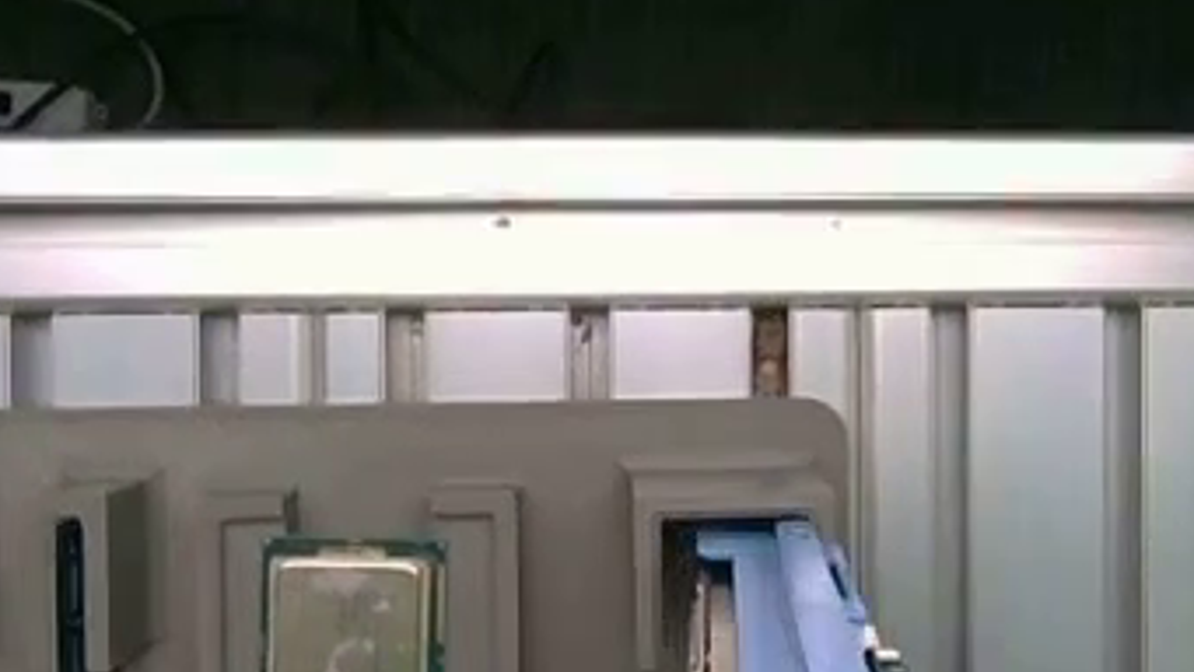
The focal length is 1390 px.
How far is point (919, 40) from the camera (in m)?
1.160
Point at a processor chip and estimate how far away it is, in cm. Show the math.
Position in the image: (355, 652)
Edges: (264, 629), (435, 629)
Apparent span = 435 - 264 = 171 px
True span ≈ 3.4 cm
Distance = focal length · true span / apparent span = 1390 · 3.4 / 171 = 27.6 cm
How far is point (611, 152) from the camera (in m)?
0.304
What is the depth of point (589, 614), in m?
0.292
